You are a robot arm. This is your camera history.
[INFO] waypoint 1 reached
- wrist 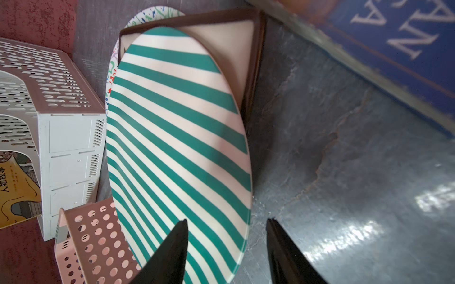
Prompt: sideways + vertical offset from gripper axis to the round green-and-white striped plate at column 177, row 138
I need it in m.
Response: left by 0.043m, then up by 0.025m

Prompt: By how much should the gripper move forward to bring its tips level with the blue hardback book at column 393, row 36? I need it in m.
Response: 0.024m

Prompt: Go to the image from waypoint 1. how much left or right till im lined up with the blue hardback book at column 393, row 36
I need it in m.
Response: right by 0.078m

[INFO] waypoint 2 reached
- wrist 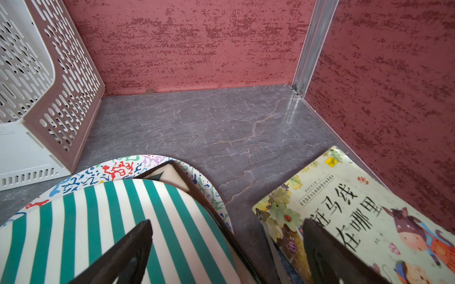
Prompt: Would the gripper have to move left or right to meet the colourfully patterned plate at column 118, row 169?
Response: left

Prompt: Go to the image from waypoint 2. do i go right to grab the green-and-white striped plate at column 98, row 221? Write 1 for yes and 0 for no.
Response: 0

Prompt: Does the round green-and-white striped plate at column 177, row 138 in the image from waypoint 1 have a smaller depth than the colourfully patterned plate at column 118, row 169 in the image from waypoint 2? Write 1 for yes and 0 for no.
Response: 1

